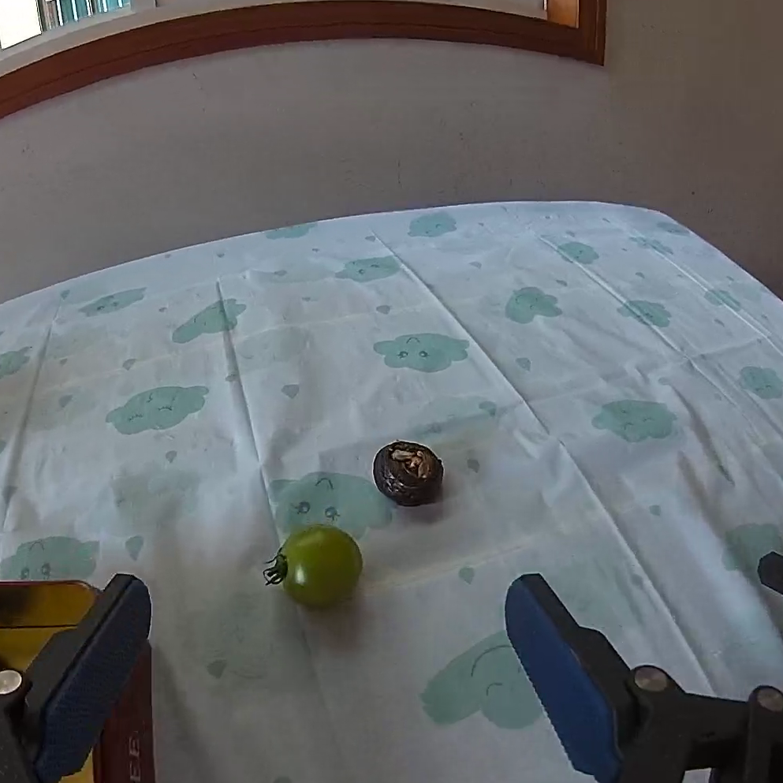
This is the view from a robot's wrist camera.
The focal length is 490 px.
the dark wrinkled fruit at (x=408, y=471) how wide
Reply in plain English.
The width of the dark wrinkled fruit at (x=408, y=471) is 0.036 m.
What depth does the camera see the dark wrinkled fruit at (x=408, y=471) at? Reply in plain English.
The depth of the dark wrinkled fruit at (x=408, y=471) is 0.240 m.
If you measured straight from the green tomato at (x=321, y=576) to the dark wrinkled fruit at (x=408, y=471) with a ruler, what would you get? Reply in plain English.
Measured point to point, the green tomato at (x=321, y=576) and the dark wrinkled fruit at (x=408, y=471) are 0.073 m apart.
